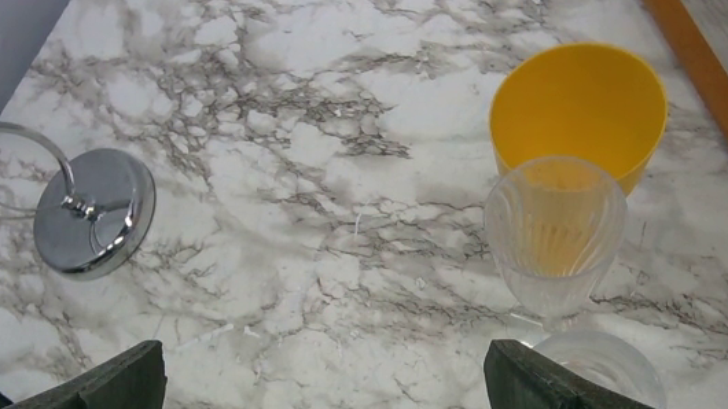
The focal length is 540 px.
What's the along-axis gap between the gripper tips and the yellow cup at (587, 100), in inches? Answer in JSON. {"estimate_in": 7.0}
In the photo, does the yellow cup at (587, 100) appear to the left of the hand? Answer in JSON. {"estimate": false}
